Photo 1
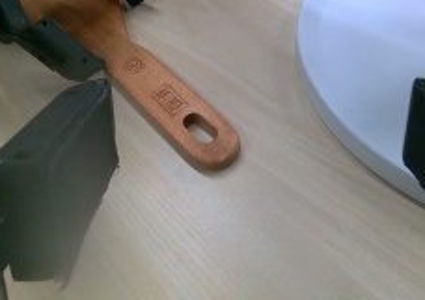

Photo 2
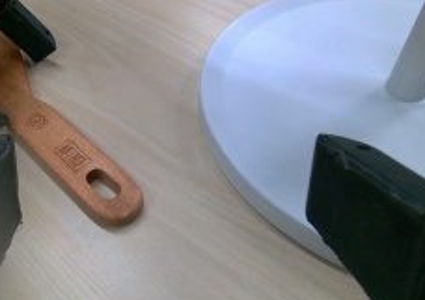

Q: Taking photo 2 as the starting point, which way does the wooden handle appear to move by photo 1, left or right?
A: right
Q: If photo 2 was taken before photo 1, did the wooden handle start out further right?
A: no
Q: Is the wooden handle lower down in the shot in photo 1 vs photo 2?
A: no
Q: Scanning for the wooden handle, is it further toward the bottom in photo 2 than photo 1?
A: yes
